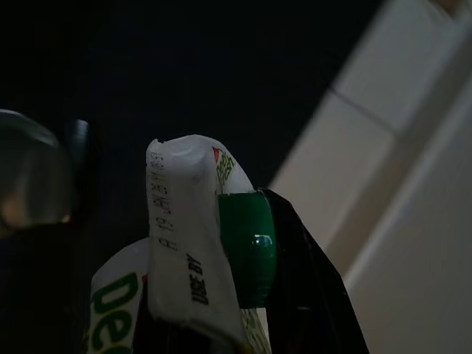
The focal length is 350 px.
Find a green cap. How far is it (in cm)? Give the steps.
Position in the image: (249, 240)
Opposite edges: (244, 193), (254, 307)
Apparent size = sqrt((254 - 244)**2 + (307 - 193)**2) = 114 px
Real size ~ 2.3 cm
Depth = focal length * real size / apparent size = 350 * 2.3 / 114 = 7.1 cm
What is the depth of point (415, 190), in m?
0.599
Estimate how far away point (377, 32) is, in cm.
65.5
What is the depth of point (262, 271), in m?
0.070
